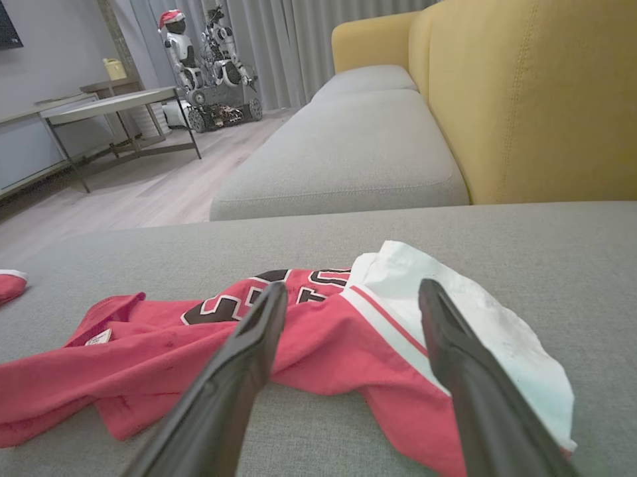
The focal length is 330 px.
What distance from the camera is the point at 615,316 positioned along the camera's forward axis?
23.2 cm

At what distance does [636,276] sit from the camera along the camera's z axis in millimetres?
264

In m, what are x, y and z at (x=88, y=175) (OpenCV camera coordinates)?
(-1.667, -0.451, 2.527)

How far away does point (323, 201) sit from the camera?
0.669 metres

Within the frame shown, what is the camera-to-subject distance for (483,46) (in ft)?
1.893

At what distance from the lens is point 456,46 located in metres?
0.809

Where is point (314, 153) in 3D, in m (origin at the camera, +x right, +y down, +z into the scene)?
(-0.008, -0.198, 0.784)

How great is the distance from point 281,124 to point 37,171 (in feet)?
5.979

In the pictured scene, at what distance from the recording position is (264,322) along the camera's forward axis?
0.088m

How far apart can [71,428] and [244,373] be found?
27.0 cm

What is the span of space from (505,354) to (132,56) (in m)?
4.148

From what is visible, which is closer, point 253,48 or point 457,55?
point 457,55

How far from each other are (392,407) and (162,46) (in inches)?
176.08

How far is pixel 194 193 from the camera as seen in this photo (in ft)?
5.972

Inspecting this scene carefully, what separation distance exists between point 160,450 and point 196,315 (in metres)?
0.225

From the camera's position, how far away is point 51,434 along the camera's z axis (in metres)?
0.248

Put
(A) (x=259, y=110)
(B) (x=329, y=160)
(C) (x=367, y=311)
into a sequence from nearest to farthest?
(C) (x=367, y=311) < (B) (x=329, y=160) < (A) (x=259, y=110)

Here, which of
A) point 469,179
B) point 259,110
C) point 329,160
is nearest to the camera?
point 469,179

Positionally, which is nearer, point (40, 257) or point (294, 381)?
point (294, 381)

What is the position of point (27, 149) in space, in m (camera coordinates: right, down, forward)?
(-1.795, -0.549, 2.152)

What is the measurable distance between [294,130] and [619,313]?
0.951m

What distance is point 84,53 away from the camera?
3031 mm

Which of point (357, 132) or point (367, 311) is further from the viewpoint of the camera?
point (357, 132)
